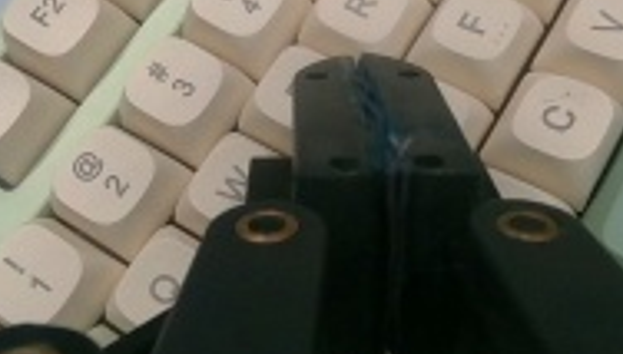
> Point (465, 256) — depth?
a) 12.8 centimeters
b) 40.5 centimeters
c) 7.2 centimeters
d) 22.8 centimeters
c
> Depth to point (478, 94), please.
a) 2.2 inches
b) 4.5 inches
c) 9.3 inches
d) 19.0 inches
b
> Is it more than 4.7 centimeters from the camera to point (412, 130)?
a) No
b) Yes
b
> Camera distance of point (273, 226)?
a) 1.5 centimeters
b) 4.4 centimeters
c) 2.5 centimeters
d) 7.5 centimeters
d
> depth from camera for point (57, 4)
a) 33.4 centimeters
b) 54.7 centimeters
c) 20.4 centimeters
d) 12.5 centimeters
d
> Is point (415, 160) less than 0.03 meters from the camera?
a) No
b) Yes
a
